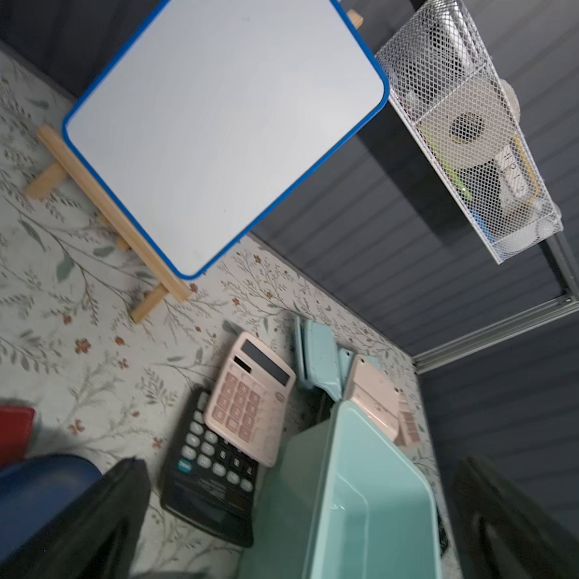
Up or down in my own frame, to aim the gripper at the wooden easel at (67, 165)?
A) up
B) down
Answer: A)
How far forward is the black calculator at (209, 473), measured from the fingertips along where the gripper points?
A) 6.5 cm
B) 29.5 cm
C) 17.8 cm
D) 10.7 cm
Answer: C)
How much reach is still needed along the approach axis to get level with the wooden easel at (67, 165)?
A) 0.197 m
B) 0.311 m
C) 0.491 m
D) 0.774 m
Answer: B)
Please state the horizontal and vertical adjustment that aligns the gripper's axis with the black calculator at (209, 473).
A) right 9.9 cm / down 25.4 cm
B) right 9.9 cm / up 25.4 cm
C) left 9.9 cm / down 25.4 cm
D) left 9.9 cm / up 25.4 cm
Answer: C)
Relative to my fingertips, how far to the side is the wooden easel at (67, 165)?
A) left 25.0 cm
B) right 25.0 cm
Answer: A)
